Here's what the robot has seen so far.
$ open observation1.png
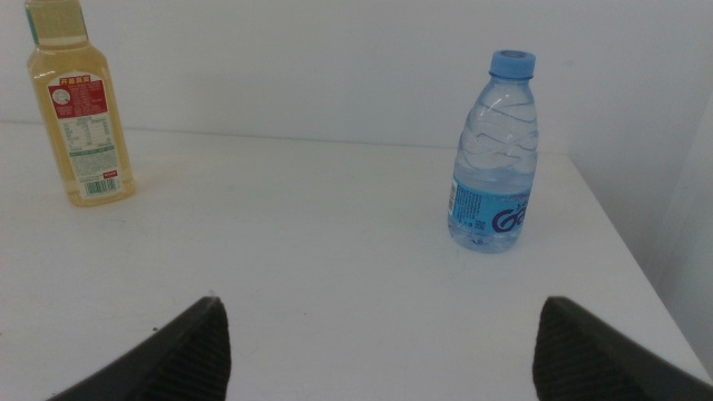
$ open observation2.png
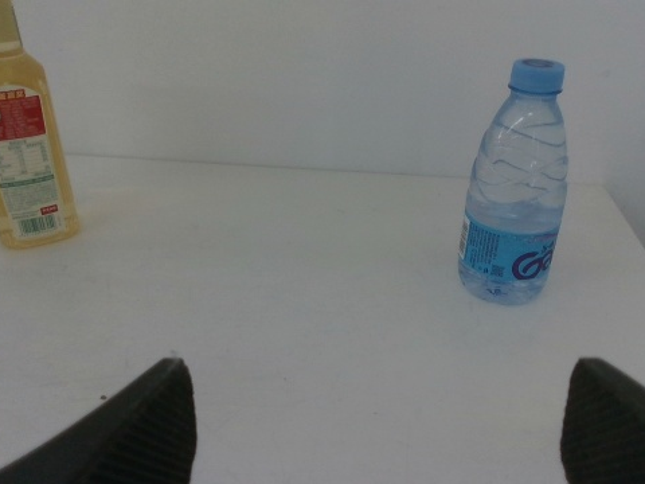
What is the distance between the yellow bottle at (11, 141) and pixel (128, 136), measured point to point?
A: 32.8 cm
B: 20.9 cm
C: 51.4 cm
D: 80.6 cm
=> B
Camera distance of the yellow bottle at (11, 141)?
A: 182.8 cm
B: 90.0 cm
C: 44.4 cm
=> C
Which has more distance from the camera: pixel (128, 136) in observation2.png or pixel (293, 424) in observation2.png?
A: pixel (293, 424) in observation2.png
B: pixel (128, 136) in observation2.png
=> B
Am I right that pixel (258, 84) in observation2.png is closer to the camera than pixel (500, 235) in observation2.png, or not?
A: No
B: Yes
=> A
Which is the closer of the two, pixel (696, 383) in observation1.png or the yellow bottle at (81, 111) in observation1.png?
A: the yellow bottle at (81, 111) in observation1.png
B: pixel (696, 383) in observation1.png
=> B
